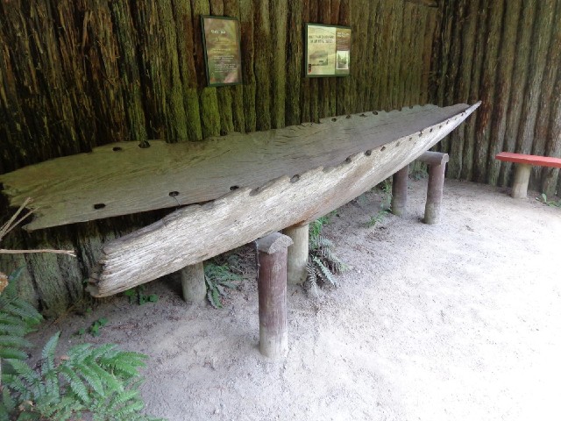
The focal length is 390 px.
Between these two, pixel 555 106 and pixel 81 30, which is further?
pixel 555 106

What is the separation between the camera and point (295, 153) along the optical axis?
12.4 feet

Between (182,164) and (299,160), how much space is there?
1143 millimetres

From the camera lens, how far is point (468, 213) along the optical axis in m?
5.25

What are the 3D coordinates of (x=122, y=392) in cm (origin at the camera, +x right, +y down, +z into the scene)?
(-77, 88, 190)

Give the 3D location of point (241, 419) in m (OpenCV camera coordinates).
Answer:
(-0.22, 1.19, 2.21)

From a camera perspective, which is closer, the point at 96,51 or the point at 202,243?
the point at 202,243

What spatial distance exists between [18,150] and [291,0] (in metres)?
2.83

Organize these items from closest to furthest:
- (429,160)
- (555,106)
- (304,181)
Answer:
1. (304,181)
2. (429,160)
3. (555,106)

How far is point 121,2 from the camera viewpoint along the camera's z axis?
9.03ft

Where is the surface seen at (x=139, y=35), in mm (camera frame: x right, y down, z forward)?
(-1044, -1298, 2896)

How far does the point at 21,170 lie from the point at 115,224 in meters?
0.87

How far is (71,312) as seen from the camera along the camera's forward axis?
305cm

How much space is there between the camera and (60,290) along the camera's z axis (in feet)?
9.78

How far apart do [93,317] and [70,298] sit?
227mm

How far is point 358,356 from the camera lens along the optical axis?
268cm

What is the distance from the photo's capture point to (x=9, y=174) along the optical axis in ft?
7.55

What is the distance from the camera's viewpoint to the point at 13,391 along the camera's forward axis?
2135 mm

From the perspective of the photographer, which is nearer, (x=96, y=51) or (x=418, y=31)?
(x=96, y=51)

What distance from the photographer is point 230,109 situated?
11.8ft

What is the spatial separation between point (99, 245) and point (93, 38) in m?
1.51

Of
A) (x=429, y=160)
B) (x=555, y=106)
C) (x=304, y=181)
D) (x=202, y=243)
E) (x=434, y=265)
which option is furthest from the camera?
(x=555, y=106)

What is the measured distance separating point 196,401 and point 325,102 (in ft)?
11.4
